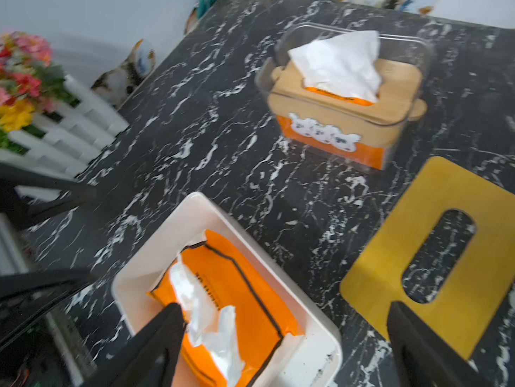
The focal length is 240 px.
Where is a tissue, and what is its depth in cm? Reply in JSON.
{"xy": [334, 62], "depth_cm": 26.0}
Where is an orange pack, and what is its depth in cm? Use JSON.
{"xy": [226, 274], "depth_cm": 24.4}
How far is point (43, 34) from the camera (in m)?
0.448
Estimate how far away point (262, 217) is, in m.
0.340
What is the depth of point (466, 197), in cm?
28.5
